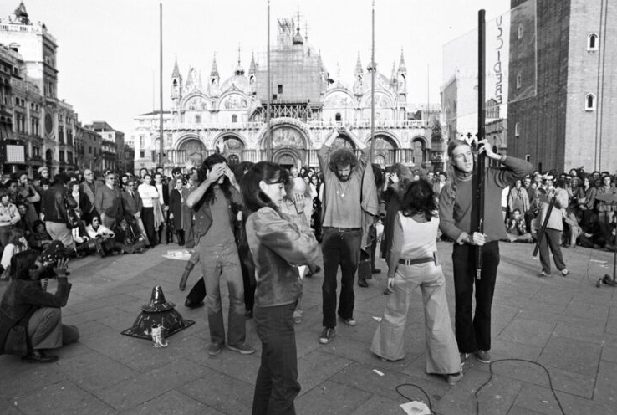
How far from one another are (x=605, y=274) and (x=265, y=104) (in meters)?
54.1

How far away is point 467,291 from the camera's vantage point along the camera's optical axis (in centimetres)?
388

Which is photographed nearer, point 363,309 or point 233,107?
point 363,309

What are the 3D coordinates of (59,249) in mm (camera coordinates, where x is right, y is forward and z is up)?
(-2283, 4052, -387)

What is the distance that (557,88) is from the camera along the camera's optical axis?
26322mm

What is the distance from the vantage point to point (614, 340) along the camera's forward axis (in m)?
4.44

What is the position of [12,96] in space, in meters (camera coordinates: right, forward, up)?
(-29.67, 44.28, 11.12)

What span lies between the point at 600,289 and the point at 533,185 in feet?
23.3

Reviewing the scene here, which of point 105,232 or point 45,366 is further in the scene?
point 105,232

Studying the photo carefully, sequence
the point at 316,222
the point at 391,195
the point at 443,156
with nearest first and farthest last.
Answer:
1. the point at 391,195
2. the point at 316,222
3. the point at 443,156

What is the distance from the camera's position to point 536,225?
8.76m

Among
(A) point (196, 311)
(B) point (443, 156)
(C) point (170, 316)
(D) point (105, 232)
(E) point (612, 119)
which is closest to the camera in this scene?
(C) point (170, 316)

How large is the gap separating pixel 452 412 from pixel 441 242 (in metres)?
8.74

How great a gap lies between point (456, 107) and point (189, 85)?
6928 centimetres

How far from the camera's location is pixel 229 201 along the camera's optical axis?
434cm

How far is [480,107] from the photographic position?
11.3 ft

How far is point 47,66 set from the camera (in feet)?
181

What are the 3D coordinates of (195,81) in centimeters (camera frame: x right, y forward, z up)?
(-1775, 6940, 1971)

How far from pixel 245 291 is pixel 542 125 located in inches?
1105

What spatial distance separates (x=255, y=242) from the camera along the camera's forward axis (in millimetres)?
2571

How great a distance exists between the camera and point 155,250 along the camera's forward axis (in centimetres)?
1008

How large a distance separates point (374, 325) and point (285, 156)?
1994 inches

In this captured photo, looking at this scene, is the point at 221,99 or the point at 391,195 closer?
the point at 391,195
